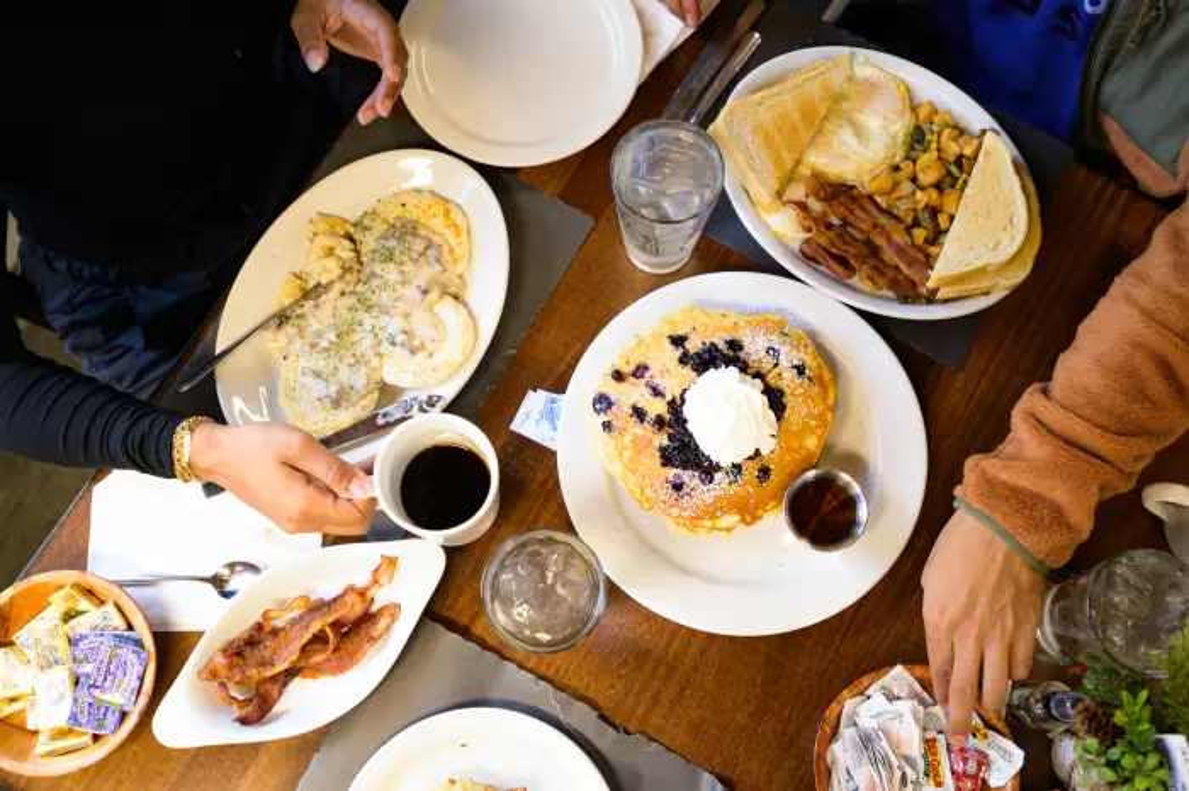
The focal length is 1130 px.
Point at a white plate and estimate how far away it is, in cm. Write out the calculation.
Pixel: (765, 549)
Edges: (615, 579), (901, 369)
Apparent size = sqrt((901 - 615)^2 + (579 - 369)^2) = 355 px
True size: about 27.0 cm
Distance from the camera = focal length * true size / apparent size = 1130 * 27.0 / 355 = 85.9 cm
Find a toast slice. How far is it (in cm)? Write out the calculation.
Pixel: (986, 218)
Edges: (955, 282), (1009, 151)
Apparent size = sqrt((1009 - 955)^2 + (282 - 151)^2) = 142 px
True size: about 11.1 cm
Distance from the camera = focal length * true size / apparent size = 1130 * 11.1 / 142 = 88.3 cm
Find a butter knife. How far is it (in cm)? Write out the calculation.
Pixel: (369, 426)
Edges: (202, 493), (444, 396)
Apparent size = sqrt((444 - 202)^2 + (493 - 396)^2) = 261 px
True size: about 20.7 cm
Distance from the camera = focal length * true size / apparent size = 1130 * 20.7 / 261 = 89.6 cm
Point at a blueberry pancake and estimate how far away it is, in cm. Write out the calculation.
Pixel: (714, 416)
Edges: (603, 464), (826, 367)
Apparent size = sqrt((826 - 603)^2 + (464 - 367)^2) = 243 px
True size: about 18.3 cm
Distance from the camera = focal length * true size / apparent size = 1130 * 18.3 / 243 = 85.1 cm
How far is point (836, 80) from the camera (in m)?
0.931
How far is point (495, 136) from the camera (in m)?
0.957
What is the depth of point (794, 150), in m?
0.922
